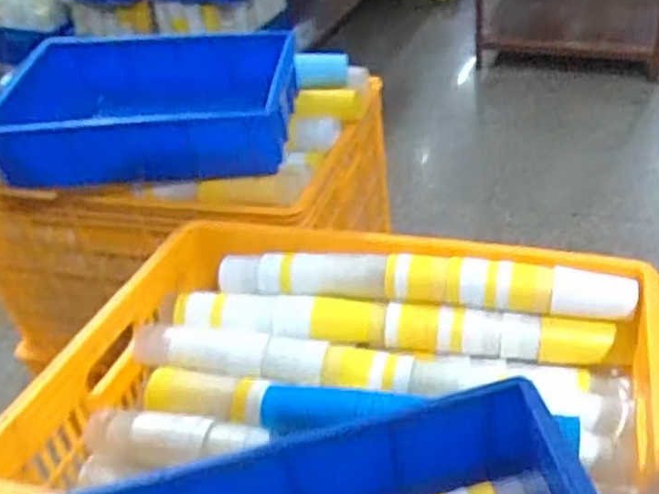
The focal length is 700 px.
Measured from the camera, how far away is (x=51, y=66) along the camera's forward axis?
3.905 feet

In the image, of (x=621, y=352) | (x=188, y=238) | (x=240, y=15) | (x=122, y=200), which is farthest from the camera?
(x=240, y=15)

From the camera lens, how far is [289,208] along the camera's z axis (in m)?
1.043

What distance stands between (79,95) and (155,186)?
0.776ft

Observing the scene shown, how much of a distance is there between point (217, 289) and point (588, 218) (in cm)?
153.4

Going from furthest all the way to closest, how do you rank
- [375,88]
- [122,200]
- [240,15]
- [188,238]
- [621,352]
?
[240,15] → [375,88] → [122,200] → [188,238] → [621,352]

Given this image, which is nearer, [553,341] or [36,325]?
[553,341]

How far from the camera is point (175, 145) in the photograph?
102.4cm

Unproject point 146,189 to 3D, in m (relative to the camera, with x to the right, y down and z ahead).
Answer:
(-0.265, -0.086, 1.083)

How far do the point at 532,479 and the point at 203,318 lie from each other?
0.516 metres

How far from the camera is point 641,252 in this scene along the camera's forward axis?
2046 mm

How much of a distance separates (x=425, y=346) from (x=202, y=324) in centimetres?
28.5

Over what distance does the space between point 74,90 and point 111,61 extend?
0.077 m

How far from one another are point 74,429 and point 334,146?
57.9cm

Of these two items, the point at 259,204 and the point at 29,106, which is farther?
the point at 29,106

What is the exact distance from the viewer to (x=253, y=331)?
919 mm

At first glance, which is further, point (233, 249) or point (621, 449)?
point (233, 249)

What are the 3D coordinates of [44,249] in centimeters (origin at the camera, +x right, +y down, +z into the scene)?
(-46.8, 0.4, 124.5)

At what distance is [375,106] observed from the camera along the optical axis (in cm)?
132.0

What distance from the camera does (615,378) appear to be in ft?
2.771

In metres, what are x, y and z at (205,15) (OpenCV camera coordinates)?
(-0.383, -0.732, 2.275)

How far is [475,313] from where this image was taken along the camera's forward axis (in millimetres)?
874

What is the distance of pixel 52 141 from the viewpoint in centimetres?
104.6
